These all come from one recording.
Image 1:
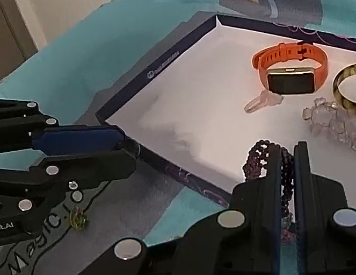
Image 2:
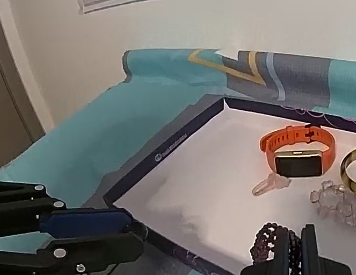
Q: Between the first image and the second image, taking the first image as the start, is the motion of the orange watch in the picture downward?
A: Yes.
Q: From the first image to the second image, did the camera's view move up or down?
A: Up.
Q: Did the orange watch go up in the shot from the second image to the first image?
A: Yes.
